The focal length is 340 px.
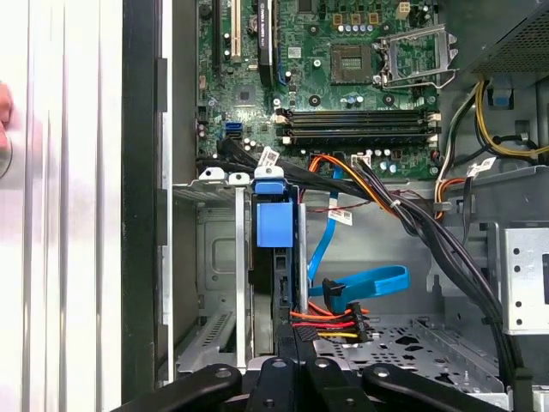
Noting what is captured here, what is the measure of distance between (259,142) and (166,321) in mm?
207

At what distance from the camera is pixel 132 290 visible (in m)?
0.185

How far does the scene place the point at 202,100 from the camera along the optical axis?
347 mm

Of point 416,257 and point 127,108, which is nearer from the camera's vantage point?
point 127,108

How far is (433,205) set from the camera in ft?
1.062

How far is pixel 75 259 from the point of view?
0.364 metres

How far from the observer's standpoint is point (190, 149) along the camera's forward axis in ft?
1.032

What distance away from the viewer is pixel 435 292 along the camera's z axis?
0.350m

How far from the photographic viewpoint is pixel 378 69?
0.346 metres

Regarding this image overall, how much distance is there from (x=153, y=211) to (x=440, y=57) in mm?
301

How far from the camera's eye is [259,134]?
345mm

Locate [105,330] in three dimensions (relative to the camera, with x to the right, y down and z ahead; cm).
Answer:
(-17.9, 12.8, 36.1)

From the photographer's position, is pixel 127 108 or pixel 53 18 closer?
pixel 127 108

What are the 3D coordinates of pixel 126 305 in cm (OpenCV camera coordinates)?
(-7.9, 5.2, 18.4)

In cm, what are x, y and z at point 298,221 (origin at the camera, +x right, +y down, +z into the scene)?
(1.6, 0.7, 21.4)

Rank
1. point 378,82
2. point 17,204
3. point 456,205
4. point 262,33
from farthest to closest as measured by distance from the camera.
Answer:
1. point 17,204
2. point 378,82
3. point 456,205
4. point 262,33

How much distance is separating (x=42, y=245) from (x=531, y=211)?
0.444 meters

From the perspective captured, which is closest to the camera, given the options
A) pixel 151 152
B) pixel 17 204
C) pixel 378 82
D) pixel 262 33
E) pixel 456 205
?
pixel 151 152

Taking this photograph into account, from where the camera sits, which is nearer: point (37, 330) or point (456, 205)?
point (456, 205)

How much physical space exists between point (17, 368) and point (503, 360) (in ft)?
1.474

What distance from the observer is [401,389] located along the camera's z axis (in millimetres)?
105

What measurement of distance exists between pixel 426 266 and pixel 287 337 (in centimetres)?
25.4

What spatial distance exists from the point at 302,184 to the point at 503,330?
168 mm
